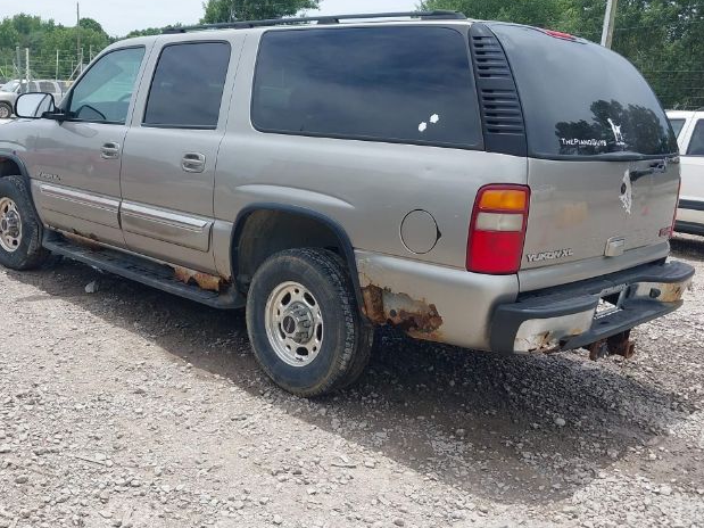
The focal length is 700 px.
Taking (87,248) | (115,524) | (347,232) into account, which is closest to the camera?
(115,524)

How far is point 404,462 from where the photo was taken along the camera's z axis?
3300 mm

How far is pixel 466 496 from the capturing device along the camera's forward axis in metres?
3.06

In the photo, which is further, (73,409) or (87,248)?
(87,248)

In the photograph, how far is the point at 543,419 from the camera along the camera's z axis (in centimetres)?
384

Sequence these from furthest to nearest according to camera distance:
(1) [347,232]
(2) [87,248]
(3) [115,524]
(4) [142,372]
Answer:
(2) [87,248] → (4) [142,372] → (1) [347,232] → (3) [115,524]

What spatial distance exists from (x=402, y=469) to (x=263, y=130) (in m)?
1.96

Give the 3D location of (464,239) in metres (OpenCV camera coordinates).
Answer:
(0.49, -0.11, 3.08)

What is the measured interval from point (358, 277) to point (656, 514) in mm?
1636

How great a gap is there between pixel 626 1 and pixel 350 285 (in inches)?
1468

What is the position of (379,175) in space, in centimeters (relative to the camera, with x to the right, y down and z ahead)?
(13, -42, 333)

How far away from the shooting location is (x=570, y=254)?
335cm

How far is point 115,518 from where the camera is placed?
2.73 meters

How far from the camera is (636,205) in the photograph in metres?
3.68

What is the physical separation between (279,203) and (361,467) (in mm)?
1416

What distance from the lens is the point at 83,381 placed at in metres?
3.91

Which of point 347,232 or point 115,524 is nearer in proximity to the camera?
point 115,524

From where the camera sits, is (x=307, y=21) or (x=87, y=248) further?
(x=87, y=248)

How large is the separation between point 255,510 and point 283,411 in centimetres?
89

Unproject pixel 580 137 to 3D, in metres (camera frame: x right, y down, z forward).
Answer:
(1.07, -0.60, 3.35)

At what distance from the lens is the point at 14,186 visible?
18.7ft

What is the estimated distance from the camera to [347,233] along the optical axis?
3.46m

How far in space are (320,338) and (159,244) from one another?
56.2 inches
